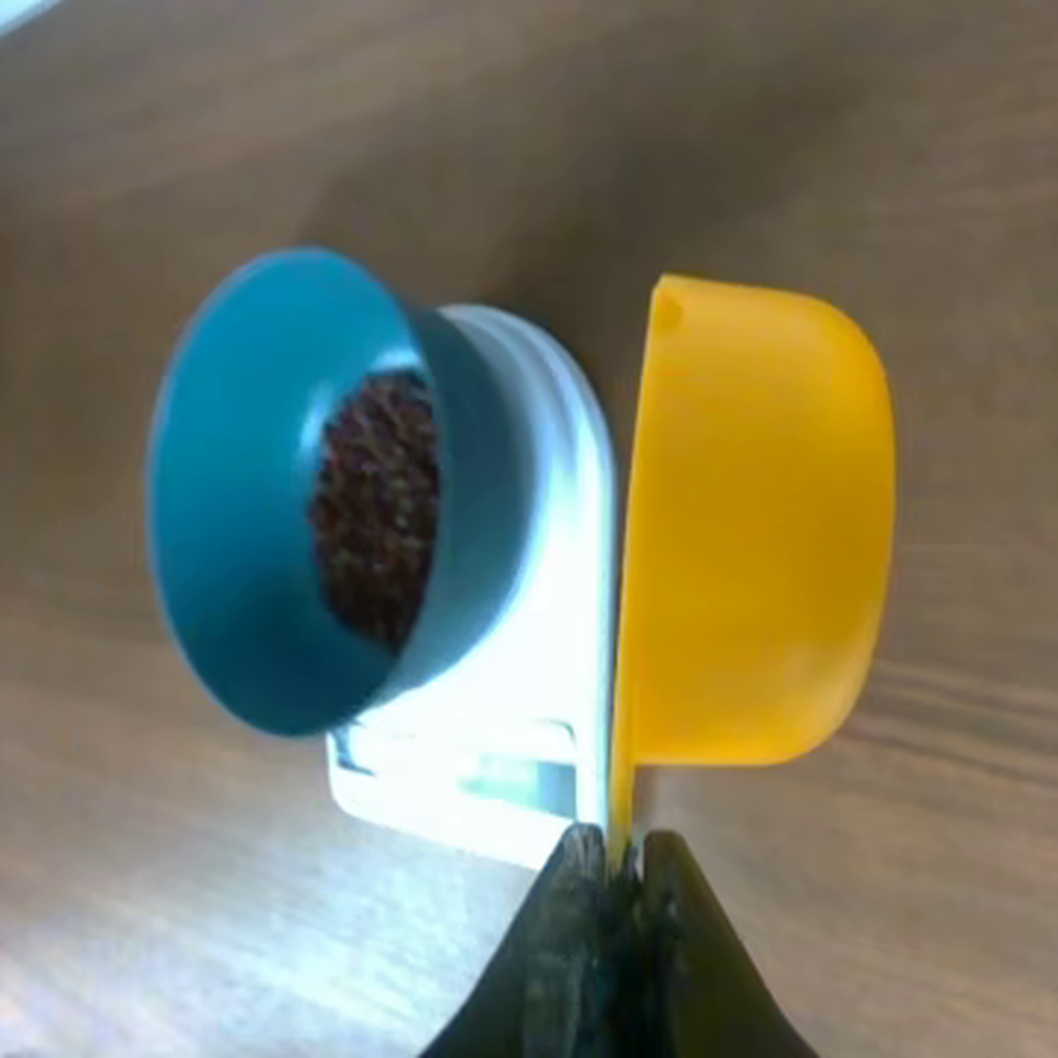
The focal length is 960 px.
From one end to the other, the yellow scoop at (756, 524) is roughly 5.3 centimetres.
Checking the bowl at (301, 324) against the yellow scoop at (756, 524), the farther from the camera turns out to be the bowl.
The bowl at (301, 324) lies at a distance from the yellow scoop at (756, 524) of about 31.3 centimetres.
